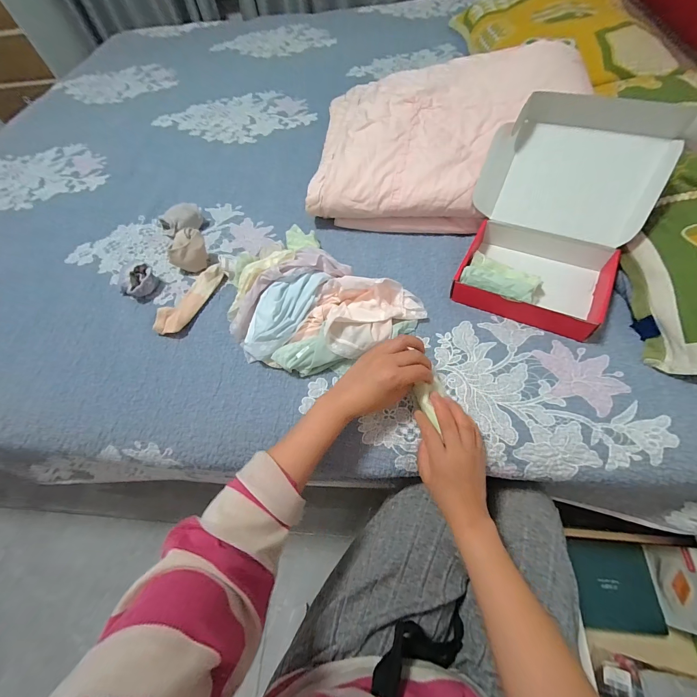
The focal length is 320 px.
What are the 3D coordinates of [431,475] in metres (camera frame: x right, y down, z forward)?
(0.099, 0.152, 0.383)

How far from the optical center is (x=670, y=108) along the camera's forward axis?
16.02 inches

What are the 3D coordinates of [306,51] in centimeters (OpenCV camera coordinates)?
(-12.2, -86.7, 93.4)

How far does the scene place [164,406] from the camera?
0.463 meters

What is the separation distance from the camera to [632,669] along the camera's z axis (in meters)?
0.556

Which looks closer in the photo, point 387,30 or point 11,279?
point 11,279

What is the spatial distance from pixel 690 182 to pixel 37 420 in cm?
97.3

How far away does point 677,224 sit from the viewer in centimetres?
43.6

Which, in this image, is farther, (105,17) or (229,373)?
(105,17)

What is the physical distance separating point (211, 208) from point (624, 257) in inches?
28.81

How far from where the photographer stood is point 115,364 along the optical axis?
48.2cm

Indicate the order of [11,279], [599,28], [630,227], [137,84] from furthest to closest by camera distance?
1. [137,84]
2. [599,28]
3. [11,279]
4. [630,227]

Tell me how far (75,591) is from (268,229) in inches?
34.73

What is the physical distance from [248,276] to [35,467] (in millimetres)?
452

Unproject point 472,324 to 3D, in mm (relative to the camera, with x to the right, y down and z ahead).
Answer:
(195, -37, 503)

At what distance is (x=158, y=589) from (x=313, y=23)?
1404 mm

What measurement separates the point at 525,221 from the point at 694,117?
0.675 feet

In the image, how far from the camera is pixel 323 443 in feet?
1.218

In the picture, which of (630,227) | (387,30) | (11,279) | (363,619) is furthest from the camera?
(387,30)

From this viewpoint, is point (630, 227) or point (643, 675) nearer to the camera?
point (630, 227)

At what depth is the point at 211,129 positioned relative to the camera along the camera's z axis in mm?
768

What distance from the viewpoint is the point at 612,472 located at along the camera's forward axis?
409 millimetres

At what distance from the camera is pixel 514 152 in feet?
1.652
